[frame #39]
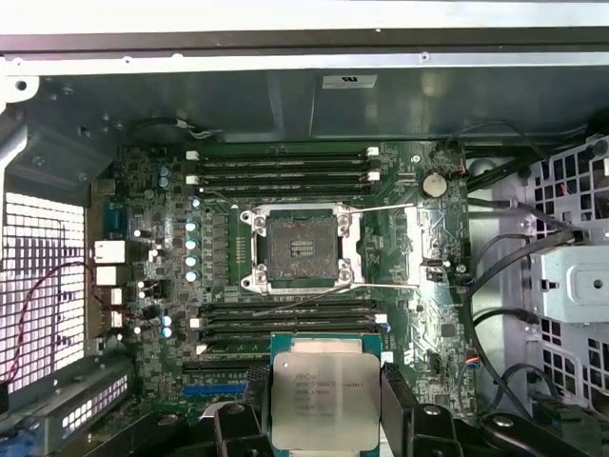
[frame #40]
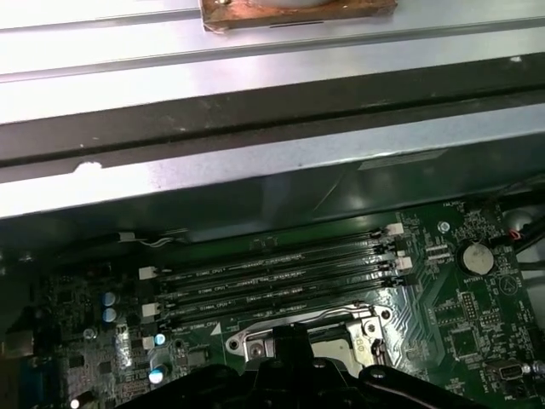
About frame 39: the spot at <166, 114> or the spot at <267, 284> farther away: The spot at <267, 284>
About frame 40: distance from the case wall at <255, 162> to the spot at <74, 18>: 278 mm
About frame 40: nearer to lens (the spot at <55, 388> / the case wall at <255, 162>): The case wall at <255, 162>
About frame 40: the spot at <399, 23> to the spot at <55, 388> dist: 349 mm
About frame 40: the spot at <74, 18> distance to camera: 258 mm
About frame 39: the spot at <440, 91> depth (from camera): 229 mm
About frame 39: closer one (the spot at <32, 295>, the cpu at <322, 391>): The cpu at <322, 391>
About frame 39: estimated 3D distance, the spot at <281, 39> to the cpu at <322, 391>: 155 mm
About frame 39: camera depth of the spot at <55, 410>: 215 mm
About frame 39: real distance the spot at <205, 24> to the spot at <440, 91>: 140 mm
